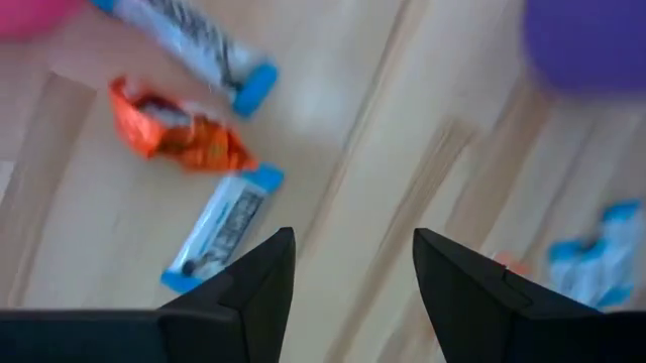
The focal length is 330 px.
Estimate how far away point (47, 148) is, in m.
0.17
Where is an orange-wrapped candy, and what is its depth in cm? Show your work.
Position in the image: (174, 131)
Edges: (170, 158), (192, 107)
Size in pixels = √((192 - 170)² + (158 - 107)²) = 56 px
Actual size ≈ 2.8 cm
Distance from the camera = focal length × actual size / size in pixels = 330 × 2.8 / 56 = 16.5 cm
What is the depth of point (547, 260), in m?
0.28
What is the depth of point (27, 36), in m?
0.16
